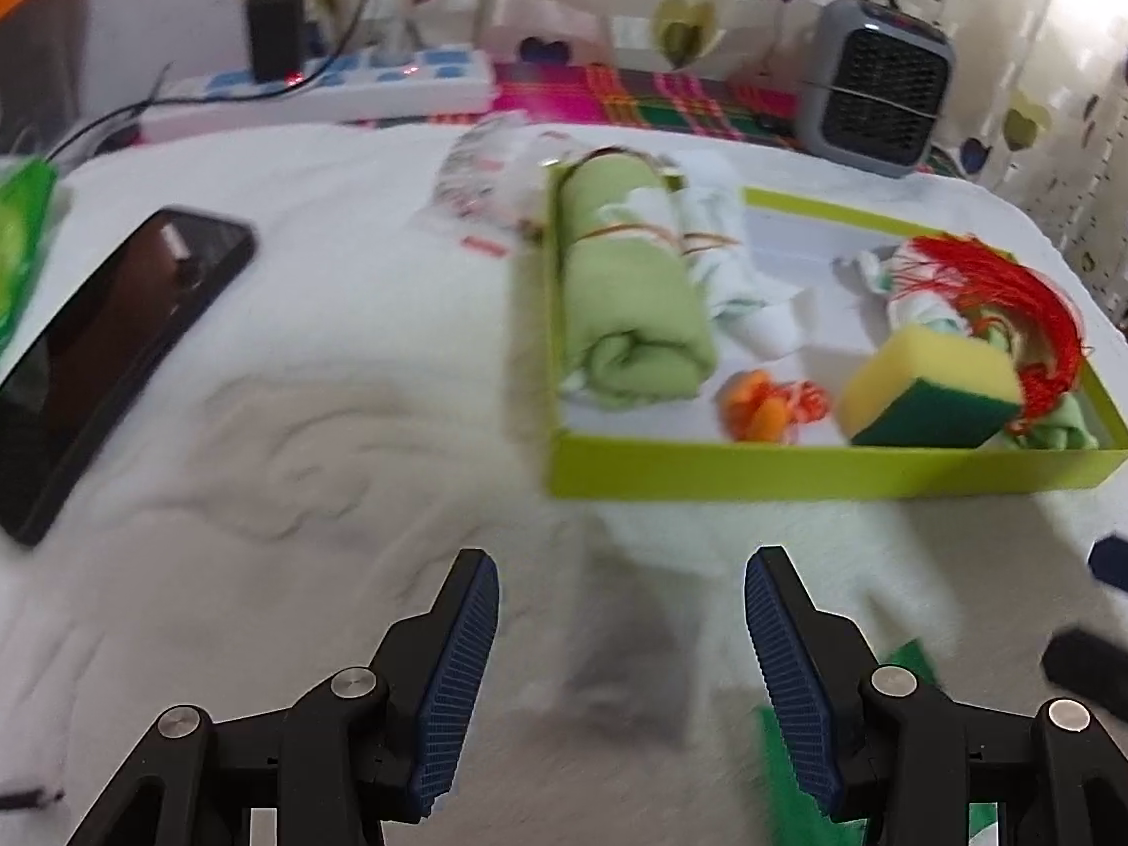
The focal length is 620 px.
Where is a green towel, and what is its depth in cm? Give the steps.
Position in the image: (639, 340)
Opposite edges: (563, 283), (688, 278)
Apparent size = sqrt((688 - 563)^2 + (283 - 278)^2) = 125 px
Physical size ≈ 4.2 cm
Distance from the camera = focal length * physical size / apparent size = 620 * 4.2 / 125 = 20.8 cm
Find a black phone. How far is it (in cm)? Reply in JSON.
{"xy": [150, 285], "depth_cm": 19.5}
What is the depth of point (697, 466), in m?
0.18
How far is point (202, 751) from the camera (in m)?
0.06
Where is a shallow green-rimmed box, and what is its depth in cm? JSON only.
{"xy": [595, 466], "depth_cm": 17.6}
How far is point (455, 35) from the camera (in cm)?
42.9
